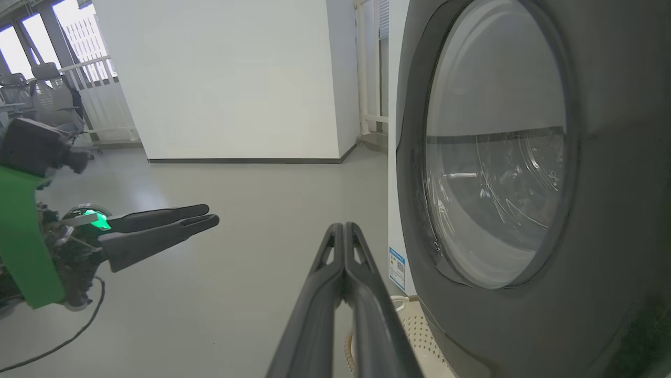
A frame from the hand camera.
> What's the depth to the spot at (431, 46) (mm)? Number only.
362
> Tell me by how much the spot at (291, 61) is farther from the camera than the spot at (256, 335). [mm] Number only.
837
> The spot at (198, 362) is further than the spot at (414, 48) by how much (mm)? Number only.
160
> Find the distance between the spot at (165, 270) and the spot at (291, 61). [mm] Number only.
1180
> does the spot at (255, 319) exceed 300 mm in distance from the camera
Yes
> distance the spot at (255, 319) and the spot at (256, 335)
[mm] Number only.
46
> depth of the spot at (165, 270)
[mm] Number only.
826
